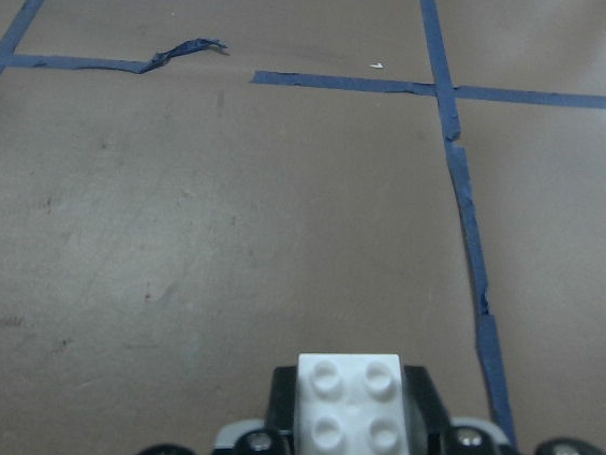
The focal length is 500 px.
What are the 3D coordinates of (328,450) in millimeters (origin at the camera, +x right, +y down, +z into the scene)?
(7, 59, 133)

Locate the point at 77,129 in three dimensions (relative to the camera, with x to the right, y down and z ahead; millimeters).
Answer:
(-109, -48, 243)

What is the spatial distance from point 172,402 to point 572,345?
6.05 inches

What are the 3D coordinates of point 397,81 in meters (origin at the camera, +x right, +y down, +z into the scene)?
(0.053, -0.082, 0.274)

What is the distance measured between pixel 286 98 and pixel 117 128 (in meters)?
0.087

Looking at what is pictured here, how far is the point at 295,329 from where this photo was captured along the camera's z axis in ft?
0.631

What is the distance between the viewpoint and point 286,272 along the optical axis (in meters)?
0.206

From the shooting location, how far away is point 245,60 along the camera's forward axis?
10.91 inches

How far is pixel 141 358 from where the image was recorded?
18.4cm

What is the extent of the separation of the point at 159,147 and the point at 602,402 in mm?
216

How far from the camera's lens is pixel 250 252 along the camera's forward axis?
21.0 cm

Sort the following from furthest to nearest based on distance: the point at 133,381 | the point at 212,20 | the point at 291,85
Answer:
1. the point at 212,20
2. the point at 291,85
3. the point at 133,381

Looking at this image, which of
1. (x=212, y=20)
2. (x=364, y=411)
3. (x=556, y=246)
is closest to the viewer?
(x=364, y=411)

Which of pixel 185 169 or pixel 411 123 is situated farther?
pixel 411 123

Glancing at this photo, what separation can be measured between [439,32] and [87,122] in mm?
209

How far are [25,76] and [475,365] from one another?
0.260 m

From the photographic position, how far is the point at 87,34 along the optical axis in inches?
11.13

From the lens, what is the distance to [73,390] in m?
0.177

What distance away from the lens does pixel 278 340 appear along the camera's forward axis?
0.190 m

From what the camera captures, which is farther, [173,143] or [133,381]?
[173,143]

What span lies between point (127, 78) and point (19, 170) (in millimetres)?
73

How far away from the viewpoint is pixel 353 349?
0.189 metres

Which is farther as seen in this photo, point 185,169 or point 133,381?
point 185,169
